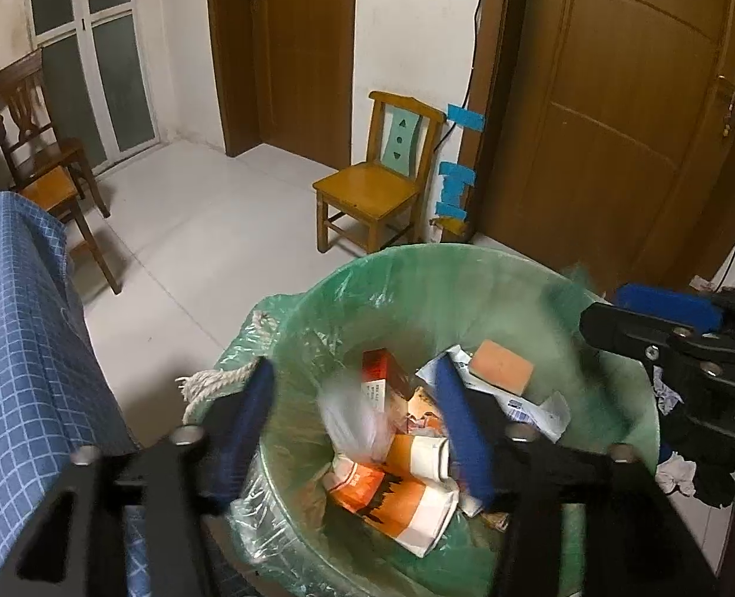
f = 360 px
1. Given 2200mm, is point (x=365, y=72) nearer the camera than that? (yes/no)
Yes
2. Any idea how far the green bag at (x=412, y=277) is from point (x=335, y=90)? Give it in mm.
1450
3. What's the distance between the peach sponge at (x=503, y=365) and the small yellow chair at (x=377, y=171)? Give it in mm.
1045
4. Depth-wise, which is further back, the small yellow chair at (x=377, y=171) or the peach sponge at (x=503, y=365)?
small yellow chair
